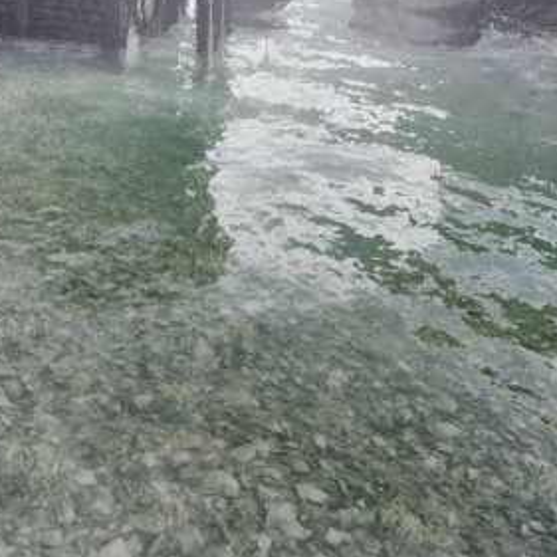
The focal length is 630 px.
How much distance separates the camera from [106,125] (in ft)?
41.7

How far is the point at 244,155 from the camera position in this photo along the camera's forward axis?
1242cm

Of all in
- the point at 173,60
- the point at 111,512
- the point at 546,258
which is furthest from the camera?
the point at 173,60

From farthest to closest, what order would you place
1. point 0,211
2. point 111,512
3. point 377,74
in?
point 377,74
point 0,211
point 111,512

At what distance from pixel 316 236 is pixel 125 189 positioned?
307cm

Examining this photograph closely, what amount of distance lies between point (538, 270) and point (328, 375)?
4546mm

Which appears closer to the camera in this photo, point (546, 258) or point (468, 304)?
point (468, 304)

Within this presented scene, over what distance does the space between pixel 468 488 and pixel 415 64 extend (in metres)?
22.2

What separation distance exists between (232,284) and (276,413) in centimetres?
239

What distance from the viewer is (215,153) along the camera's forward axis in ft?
40.2

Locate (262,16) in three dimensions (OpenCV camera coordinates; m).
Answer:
(-0.83, -12.20, 31.32)

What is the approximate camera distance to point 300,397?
5833 millimetres

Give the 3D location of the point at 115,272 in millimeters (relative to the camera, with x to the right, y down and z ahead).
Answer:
(-1939, -42, 7482)

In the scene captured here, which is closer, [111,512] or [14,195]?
[111,512]

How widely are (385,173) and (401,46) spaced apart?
17863 millimetres

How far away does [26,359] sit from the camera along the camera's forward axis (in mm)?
5720

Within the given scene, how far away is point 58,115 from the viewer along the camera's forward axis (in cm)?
1261

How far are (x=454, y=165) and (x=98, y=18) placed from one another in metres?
10.4

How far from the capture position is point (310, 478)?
491 cm

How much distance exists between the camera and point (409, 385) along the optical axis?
6.30m

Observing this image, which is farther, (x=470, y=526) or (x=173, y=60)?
(x=173, y=60)

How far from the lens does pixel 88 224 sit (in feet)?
28.0

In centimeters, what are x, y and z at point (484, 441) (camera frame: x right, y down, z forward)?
(184, 148, 565)
